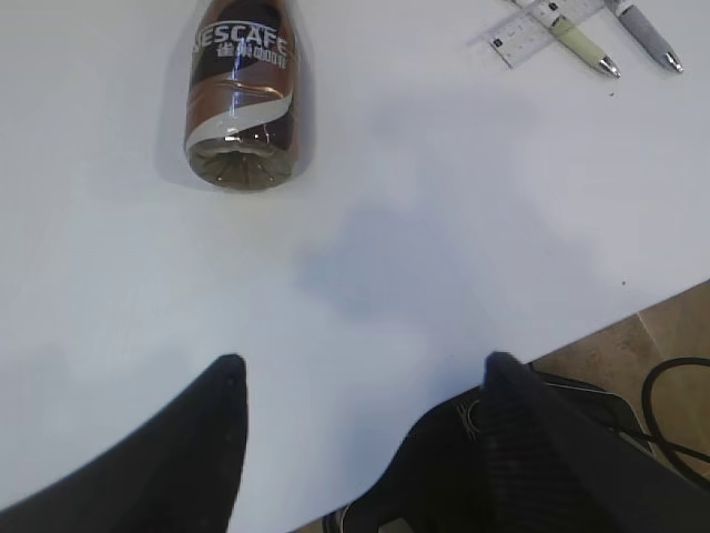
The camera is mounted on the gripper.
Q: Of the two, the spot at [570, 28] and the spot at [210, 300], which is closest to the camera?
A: spot at [210, 300]
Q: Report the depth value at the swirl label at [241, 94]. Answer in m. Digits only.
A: 0.266
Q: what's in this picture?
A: A wrist-camera view of a white tabletop with a Nescafe bottle lying on it, two pens and a clear ruler near the top right, and dark gripper fingers at the bottom.
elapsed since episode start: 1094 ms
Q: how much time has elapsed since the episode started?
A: 1094 ms
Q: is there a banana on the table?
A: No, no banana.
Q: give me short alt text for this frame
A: Robot gripper over a white table with a coffee bottle, pens and a ruler.
